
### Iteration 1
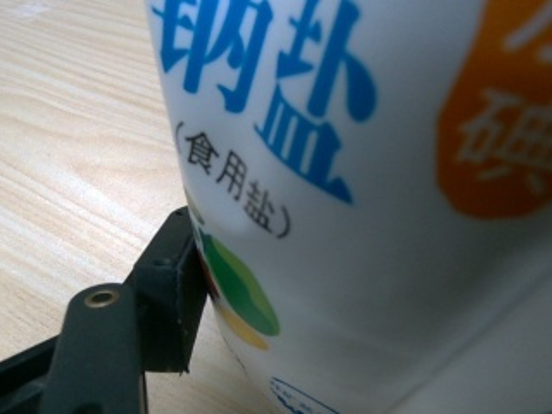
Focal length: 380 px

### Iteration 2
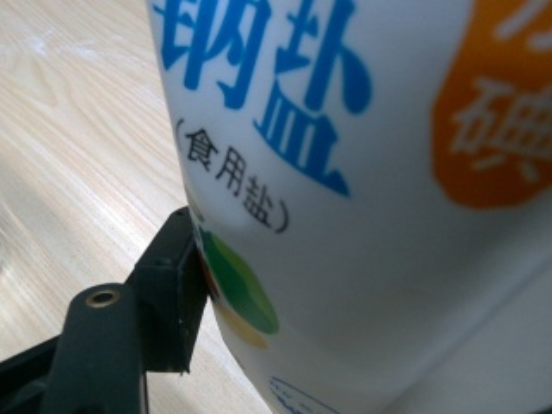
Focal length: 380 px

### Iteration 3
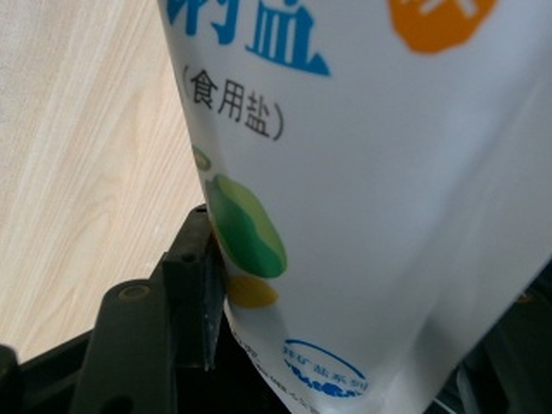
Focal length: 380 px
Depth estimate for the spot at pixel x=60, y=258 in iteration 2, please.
Roughly 0.220 m
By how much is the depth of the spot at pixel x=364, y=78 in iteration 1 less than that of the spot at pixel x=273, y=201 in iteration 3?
0.025 m
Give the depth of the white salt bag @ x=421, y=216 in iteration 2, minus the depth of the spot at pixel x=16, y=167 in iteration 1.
-0.114 m
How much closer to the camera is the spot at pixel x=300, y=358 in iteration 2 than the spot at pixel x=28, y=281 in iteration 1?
0.058 m
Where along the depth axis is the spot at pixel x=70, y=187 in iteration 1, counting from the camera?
Roughly 0.157 m
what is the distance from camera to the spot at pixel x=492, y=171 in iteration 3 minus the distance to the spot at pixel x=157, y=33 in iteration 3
Roughly -0.161 m
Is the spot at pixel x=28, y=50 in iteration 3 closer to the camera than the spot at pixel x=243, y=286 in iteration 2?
No
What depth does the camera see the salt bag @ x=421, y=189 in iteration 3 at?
Roughly 0.055 m
